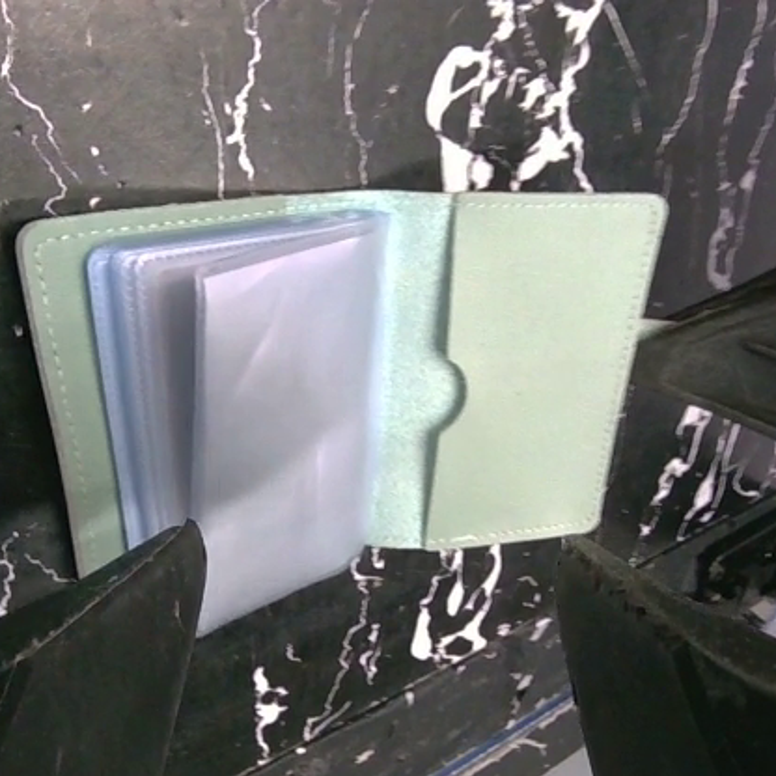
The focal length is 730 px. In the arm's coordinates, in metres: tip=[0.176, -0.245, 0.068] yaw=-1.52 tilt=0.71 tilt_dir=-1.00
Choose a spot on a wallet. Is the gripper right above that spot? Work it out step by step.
Wallet: at (329, 374)
Going straight down, the gripper lands at: (275, 461)
Error right in the image ≈ 0.017 m
Error up in the image ≈ 0.018 m
Image right, in the arm's axes = (cos(yaw), sin(yaw)) = (cos(-1.52), sin(-1.52)) = (0.051, -0.999)
Image up, in the arm's axes = (-sin(yaw), cos(yaw)) = (0.999, 0.051)
Move = error right * image right + error up * image up = 0.017 * (0.051, -0.999) + 0.018 * (0.999, 0.051) = (0.019, -0.016) m
New position = tip + move = (0.176, -0.245) + (0.019, -0.016) = (0.195, -0.261) m
Distance to move = sqrt(0.019^2 + (-0.016)^2) = 0.025 m
Lined up (within 0.02 m)? 0.025 >= 0.02, so no
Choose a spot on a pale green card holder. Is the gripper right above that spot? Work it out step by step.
Pale green card holder: at (515, 293)
Going straight down, the gripper lands at: (275, 461)
Error right in the image ≈ 0.068 m
Error up in the image ≈ 0.032 m
Image right, in the arm's axes = (cos(yaw), sin(yaw)) = (cos(-1.52), sin(-1.52)) = (0.051, -0.999)
Image up, in the arm's axes = (-sin(yaw), cos(yaw)) = (0.999, 0.051)
Move = error right * image right + error up * image up = 0.068 * (0.051, -0.999) + 0.032 * (0.999, 0.051) = (0.035, -0.066) m
New position = tip + move = (0.176, -0.245) + (0.035, -0.066) = (0.211, -0.311) m
Distance to move = sqrt(0.035^2 + (-0.066)^2) = 0.075 m
Lined up (within 0.02 m)? 0.075 >= 0.02, so no
